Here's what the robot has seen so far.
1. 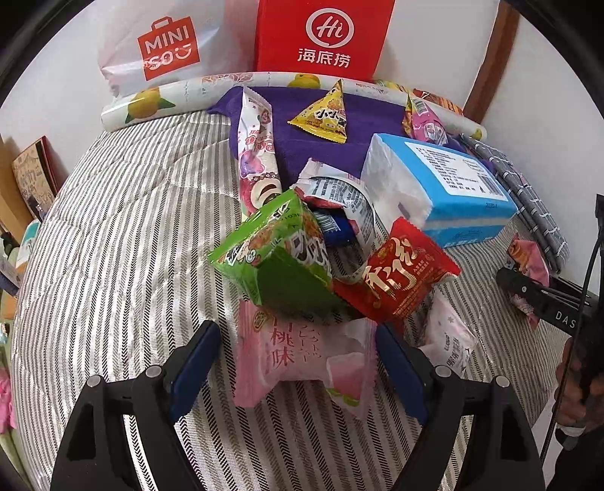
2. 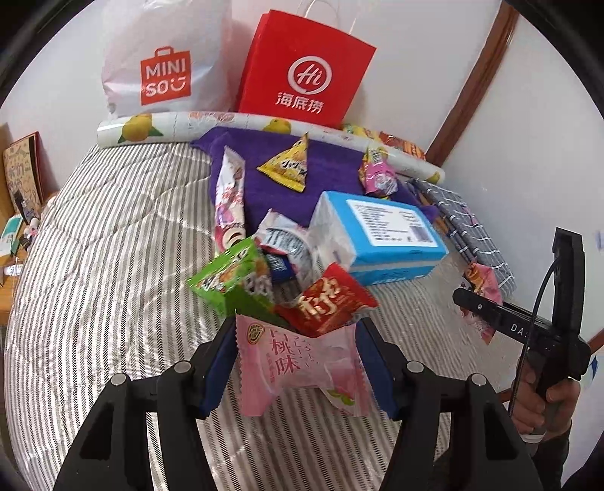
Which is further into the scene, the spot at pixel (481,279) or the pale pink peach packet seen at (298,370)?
the spot at pixel (481,279)
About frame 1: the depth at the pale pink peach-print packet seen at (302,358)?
4.0 in
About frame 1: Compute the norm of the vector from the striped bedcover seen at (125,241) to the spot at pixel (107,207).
2.4 in
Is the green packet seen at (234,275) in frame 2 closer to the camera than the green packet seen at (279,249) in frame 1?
nope
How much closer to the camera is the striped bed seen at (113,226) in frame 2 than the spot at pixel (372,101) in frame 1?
5.0 in
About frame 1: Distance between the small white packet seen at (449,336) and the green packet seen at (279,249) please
4.6 in
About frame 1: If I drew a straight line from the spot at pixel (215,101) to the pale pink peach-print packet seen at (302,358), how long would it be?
13.9 in
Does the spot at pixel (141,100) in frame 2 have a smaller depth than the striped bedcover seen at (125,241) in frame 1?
nope
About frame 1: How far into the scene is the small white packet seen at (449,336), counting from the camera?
4.5 in
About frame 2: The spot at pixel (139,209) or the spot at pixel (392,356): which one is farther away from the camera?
the spot at pixel (139,209)
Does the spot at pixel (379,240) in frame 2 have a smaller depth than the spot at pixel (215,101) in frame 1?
yep
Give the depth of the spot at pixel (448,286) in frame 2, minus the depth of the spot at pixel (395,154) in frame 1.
6.2 in
